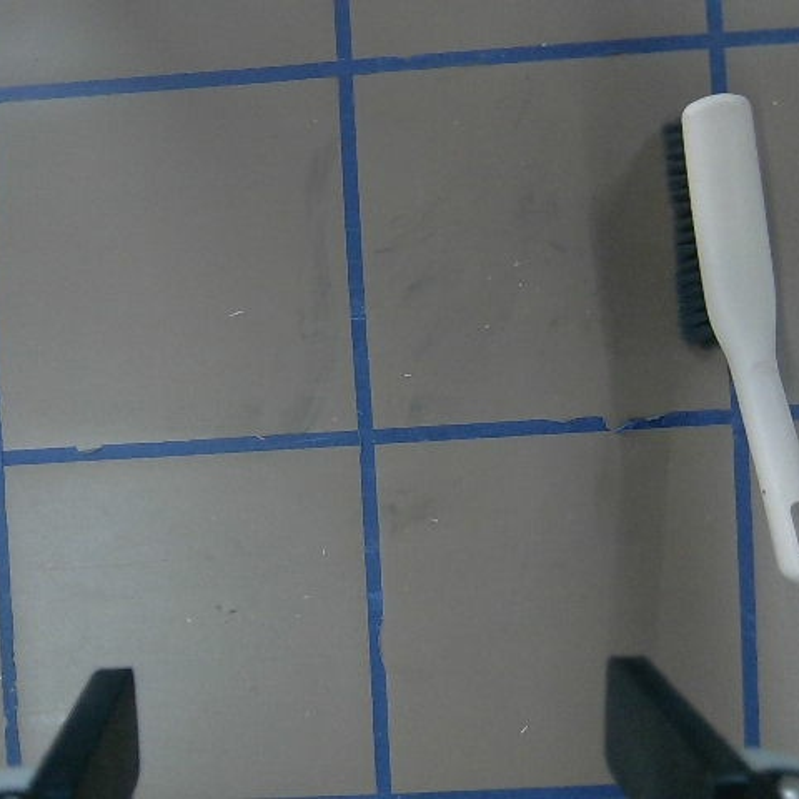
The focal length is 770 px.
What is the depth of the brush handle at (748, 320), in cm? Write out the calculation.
Actual size: about 26.9 cm
Opposite edges: (709, 97), (794, 579)
Apparent size = sqrt((794 - 709)^2 + (579 - 97)^2) = 489 px
Distance = focal length * actual size / apparent size = 770 * 26.9 / 489 = 42.4 cm
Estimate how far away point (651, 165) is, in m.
0.485
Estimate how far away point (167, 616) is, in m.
0.505
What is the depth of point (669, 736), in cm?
11.9
